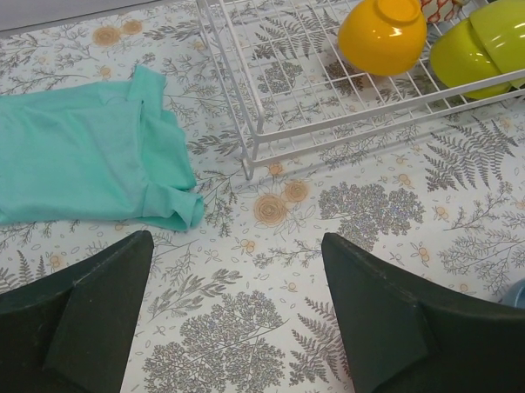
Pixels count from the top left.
Q: so is the teal cloth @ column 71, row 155 left of the tool tip or what
A: yep
Q: Checking: how far is the teal cloth from my camera right now, in cm?
A: 40.6 centimeters
